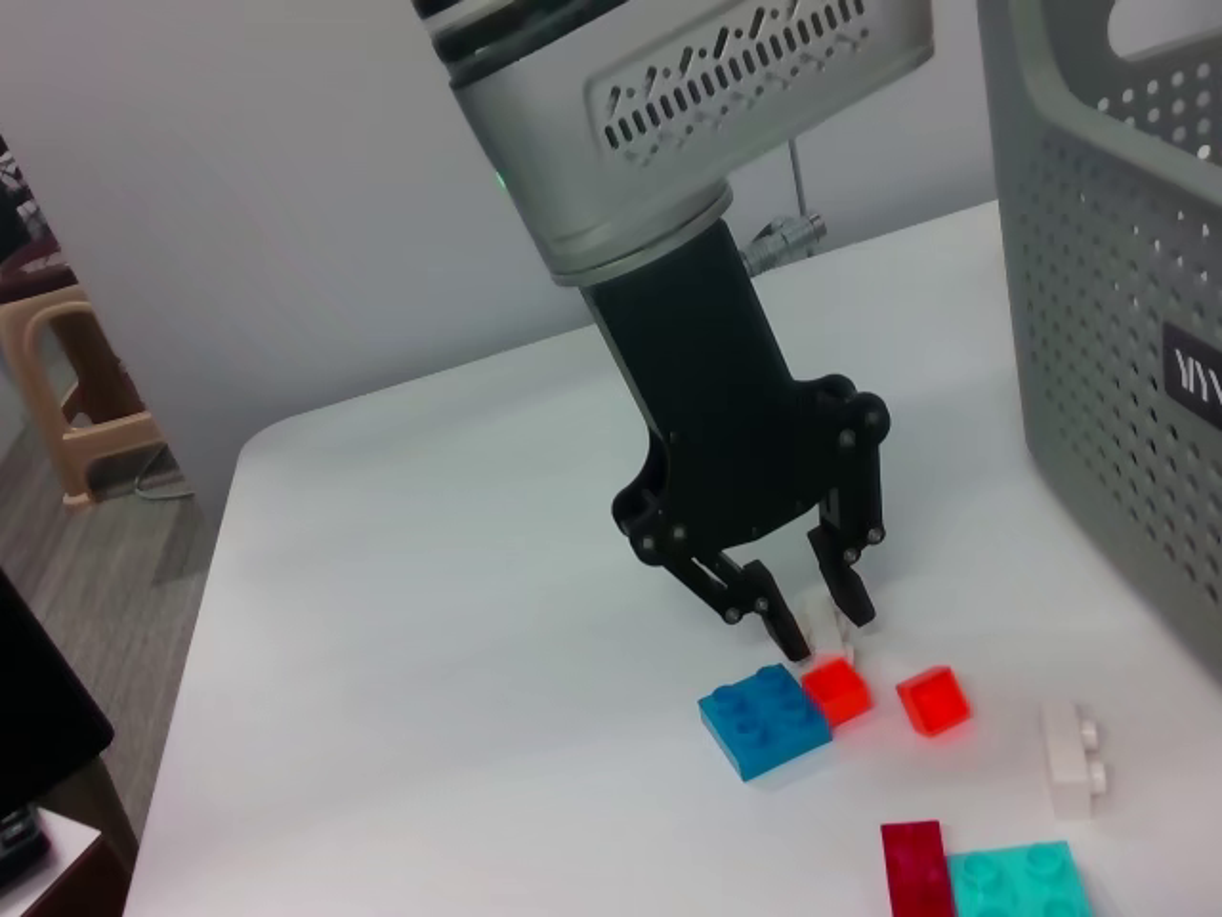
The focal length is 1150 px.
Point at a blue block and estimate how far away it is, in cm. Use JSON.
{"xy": [760, 717], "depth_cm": 36.4}
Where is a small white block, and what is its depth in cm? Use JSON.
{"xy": [1075, 774], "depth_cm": 31.4}
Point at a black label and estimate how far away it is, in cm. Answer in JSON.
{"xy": [1190, 362], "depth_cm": 29.5}
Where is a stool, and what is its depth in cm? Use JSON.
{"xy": [41, 291], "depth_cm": 214.2}
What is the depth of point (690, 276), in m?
0.29
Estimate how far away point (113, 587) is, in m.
2.07
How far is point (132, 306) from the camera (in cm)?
64.7
